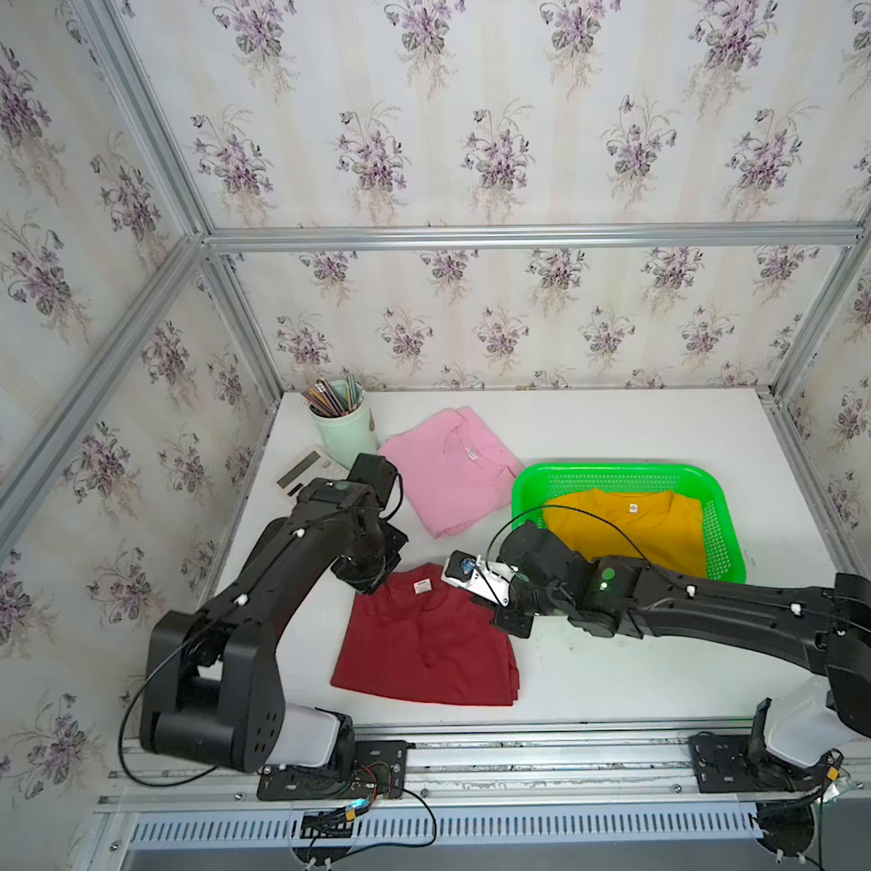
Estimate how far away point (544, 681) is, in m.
0.833
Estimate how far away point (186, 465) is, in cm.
94.5
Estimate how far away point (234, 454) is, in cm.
111.2
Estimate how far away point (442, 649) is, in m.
0.796
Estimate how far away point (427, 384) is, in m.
1.250
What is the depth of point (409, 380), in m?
1.245
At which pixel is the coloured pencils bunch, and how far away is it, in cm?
(324, 400), 102.5 cm
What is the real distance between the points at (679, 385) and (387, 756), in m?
0.966
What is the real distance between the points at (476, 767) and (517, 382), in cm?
79.0
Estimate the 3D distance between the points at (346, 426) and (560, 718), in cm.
62.0
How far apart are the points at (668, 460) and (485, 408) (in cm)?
42.0
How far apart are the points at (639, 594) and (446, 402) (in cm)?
80.7
